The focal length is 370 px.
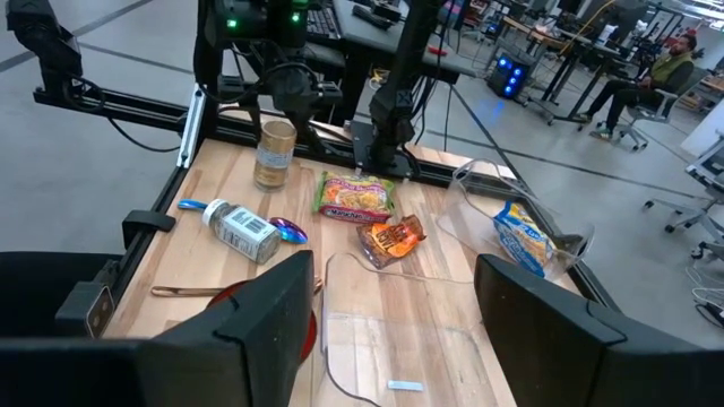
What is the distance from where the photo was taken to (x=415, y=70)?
67.5 centimetres

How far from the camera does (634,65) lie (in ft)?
14.83

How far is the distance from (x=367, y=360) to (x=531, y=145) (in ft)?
13.11

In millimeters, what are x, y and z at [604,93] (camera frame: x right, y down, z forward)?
(3197, -1478, 4801)

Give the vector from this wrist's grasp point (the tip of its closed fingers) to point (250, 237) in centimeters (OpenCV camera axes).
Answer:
(-16.0, 2.5, 38.3)

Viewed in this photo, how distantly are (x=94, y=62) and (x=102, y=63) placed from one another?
0.05 m

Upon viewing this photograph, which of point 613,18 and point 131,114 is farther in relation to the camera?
point 613,18

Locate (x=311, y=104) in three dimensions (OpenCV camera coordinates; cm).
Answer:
(-7.0, -14.0, 51.1)

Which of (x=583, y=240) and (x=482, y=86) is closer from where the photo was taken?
(x=583, y=240)

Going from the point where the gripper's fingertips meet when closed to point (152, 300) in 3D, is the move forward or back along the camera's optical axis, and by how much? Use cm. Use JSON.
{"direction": "forward", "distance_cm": 31.4}

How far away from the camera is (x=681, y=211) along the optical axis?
11.319ft

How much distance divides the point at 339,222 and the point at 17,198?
5.430ft

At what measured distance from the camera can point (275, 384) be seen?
0.244ft

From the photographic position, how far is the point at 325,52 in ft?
3.75

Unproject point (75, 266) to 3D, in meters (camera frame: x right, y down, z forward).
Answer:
(-0.343, 0.073, 0.434)

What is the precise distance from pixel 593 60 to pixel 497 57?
1.26 m

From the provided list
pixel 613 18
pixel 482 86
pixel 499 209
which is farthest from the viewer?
pixel 482 86

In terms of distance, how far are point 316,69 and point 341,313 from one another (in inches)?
34.53

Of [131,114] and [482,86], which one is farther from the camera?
[482,86]

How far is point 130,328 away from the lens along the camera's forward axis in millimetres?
391

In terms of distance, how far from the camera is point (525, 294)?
0.258 feet

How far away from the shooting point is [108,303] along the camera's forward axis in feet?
1.24

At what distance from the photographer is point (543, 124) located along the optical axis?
4.62 metres

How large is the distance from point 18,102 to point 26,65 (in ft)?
1.68

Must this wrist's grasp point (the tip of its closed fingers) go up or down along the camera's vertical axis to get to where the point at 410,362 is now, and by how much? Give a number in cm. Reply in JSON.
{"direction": "down", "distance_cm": 18.0}

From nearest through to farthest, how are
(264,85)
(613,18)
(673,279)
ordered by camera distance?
(264,85) < (673,279) < (613,18)

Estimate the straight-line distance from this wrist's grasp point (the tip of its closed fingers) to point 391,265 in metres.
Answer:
0.49
